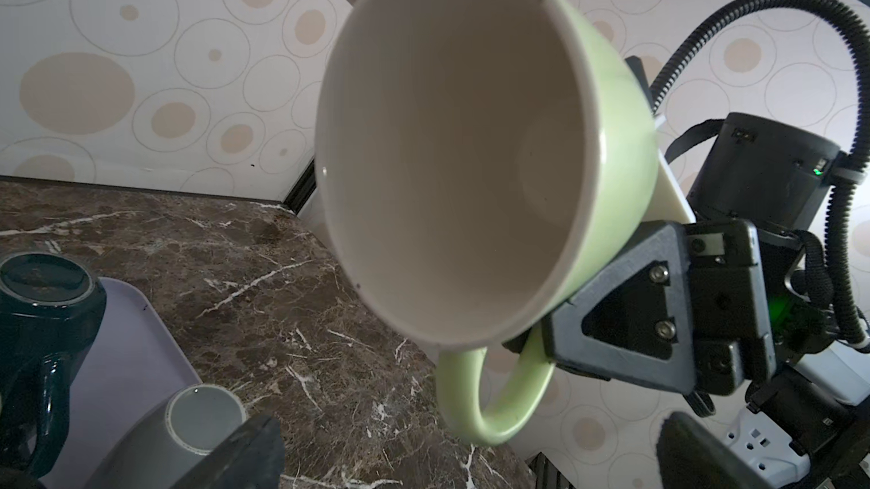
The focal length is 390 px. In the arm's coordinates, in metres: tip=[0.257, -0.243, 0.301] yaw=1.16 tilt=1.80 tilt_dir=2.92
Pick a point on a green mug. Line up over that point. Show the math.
Green mug: pixel (16, 317)
Spot straight below the gripper: (464, 437)
Error right in the image ~ -0.184 m
Error up in the image ~ 0.130 m
Image right, in the arm's axes = (cos(yaw), sin(yaw)) = (cos(1.16), sin(1.16)) = (0.399, 0.917)
Image up, in the arm's axes = (-sin(yaw), cos(yaw)) = (-0.917, 0.399)
Move = error right * image right + error up * image up = -0.184 * (0.399, 0.917) + 0.130 * (-0.917, 0.399) = (-0.193, -0.117) m
New position = tip + move = (0.257, -0.243) + (-0.193, -0.117) = (0.064, -0.360) m
Length of the move = sqrt((-0.193)**2 + (-0.117)**2) = 0.226 m
Lined up to begin with (within 0.02 m)? 0.226 >= 0.02, so no
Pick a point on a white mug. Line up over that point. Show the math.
White mug: pixel (180, 432)
Spot straight below the gripper: (464, 437)
Error right in the image ~ -0.075 m
Error up in the image ~ 0.134 m
Image right, in the arm's axes = (cos(yaw), sin(yaw)) = (cos(1.16), sin(1.16)) = (0.399, 0.917)
Image up, in the arm's axes = (-sin(yaw), cos(yaw)) = (-0.917, 0.399)
Move = error right * image right + error up * image up = -0.075 * (0.399, 0.917) + 0.134 * (-0.917, 0.399) = (-0.153, -0.015) m
New position = tip + move = (0.257, -0.243) + (-0.153, -0.015) = (0.104, -0.258) m
Length of the move = sqrt((-0.153)**2 + (-0.015)**2) = 0.154 m
Lined up to begin with (within 0.02 m)? 0.154 >= 0.02, so no
